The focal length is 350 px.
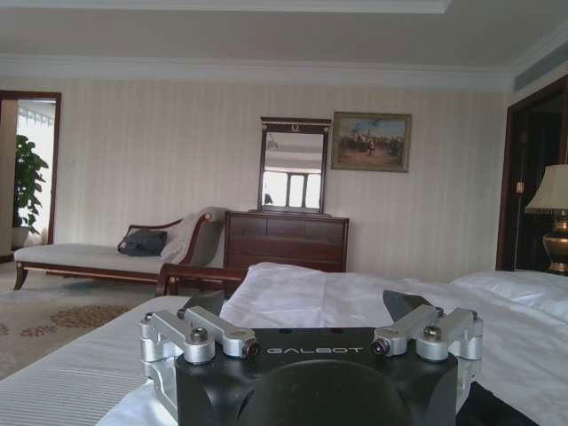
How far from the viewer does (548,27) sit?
9.072 ft

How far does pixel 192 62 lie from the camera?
378.7 cm

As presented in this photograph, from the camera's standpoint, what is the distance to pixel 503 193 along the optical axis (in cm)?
347.3

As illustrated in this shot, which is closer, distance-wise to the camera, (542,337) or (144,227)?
(542,337)

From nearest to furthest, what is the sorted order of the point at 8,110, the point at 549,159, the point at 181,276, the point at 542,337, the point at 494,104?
the point at 542,337, the point at 181,276, the point at 549,159, the point at 494,104, the point at 8,110

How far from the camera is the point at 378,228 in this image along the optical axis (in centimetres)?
366.9

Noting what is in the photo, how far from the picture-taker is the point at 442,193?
3610mm

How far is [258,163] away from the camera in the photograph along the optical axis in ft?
12.323

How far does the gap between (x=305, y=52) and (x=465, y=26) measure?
1.415 meters

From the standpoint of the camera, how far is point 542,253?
326.8 centimetres

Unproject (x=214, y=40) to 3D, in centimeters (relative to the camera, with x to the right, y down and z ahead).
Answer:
(-67.9, -169.3, 331.4)

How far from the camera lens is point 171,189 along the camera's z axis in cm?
383.1

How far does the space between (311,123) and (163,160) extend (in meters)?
1.653

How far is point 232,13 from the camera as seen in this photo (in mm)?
2835

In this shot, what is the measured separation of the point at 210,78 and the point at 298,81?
95.6 centimetres

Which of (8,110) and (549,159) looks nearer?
(549,159)

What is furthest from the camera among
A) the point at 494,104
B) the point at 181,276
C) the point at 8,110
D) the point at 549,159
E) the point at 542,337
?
the point at 8,110

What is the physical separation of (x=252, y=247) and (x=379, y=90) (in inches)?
82.34

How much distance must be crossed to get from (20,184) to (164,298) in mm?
3754

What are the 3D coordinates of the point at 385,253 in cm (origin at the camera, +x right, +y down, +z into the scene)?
(104.8, 37.3, 366.5)

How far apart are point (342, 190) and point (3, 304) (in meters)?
3.161

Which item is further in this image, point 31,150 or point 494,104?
point 31,150

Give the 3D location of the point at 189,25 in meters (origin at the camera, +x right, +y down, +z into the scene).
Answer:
(-0.844, -1.692, 3.047)
